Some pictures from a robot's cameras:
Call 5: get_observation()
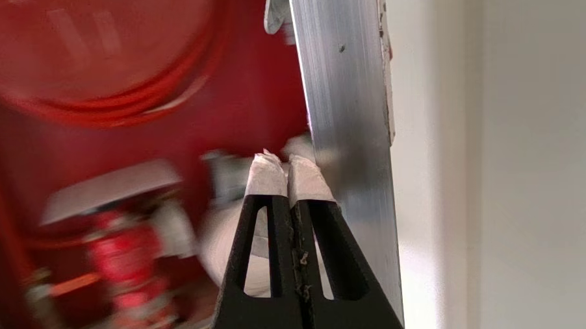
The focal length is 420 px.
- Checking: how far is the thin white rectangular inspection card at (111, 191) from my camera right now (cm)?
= 60.8
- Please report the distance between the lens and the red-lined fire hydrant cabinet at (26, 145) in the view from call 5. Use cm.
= 63.2
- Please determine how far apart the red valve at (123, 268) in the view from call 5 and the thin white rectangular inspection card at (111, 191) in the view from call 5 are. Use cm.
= 12.8
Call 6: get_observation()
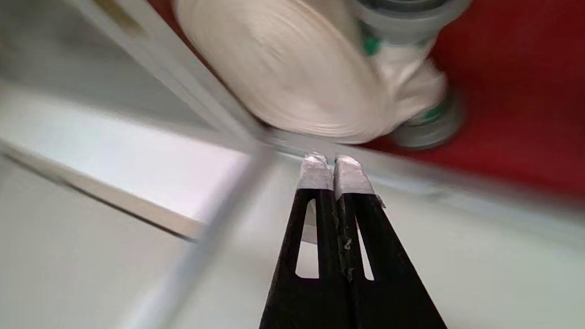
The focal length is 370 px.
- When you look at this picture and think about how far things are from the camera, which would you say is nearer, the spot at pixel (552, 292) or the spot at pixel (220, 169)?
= spot at pixel (552, 292)
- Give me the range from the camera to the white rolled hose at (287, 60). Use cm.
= 36.1
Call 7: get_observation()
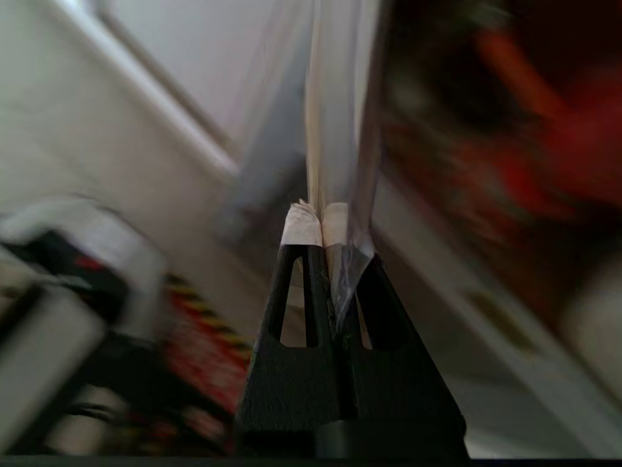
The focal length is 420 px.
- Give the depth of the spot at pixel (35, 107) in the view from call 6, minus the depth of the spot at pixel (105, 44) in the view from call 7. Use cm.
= -28.0
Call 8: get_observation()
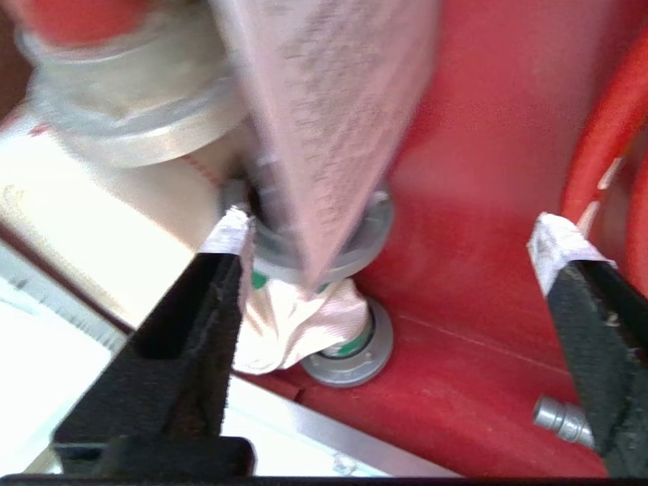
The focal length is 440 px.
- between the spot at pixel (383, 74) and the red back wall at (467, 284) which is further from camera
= red back wall at (467, 284)
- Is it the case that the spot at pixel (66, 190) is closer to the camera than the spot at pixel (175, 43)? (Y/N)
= N.
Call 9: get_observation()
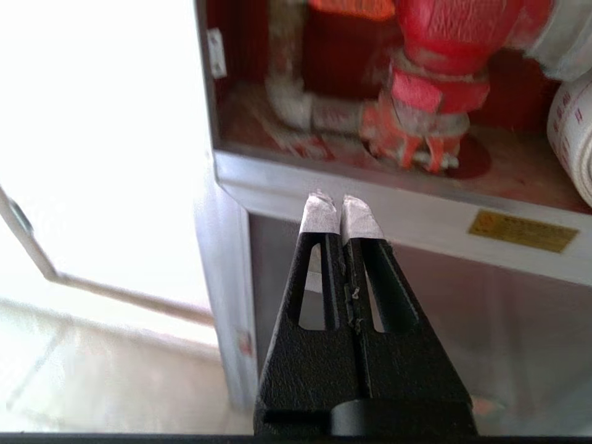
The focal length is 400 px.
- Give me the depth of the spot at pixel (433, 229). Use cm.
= 40.0
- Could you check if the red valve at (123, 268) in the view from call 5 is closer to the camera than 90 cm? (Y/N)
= Y.
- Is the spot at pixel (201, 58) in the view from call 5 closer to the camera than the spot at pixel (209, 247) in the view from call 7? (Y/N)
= Y.
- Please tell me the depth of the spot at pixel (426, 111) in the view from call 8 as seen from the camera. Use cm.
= 24.2
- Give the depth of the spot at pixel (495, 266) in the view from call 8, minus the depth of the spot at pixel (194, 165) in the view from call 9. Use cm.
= -9.2
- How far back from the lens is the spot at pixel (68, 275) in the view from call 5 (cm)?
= 65.4
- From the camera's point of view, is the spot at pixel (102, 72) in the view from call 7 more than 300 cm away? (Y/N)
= N.
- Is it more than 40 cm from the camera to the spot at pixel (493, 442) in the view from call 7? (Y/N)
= Y.
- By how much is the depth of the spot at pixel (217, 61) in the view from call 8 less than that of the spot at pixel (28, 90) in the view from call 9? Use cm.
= 52.6
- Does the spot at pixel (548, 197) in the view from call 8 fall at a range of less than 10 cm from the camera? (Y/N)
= N.
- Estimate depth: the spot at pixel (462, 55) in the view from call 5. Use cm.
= 55.6
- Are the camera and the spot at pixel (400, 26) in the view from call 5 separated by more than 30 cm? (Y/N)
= Y.
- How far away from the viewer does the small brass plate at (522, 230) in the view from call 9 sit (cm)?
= 37.5
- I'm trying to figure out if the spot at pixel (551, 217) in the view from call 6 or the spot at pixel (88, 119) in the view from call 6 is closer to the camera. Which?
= spot at pixel (551, 217) in the view from call 6
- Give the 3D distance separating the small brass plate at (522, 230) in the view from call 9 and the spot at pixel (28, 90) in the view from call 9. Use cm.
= 79.6
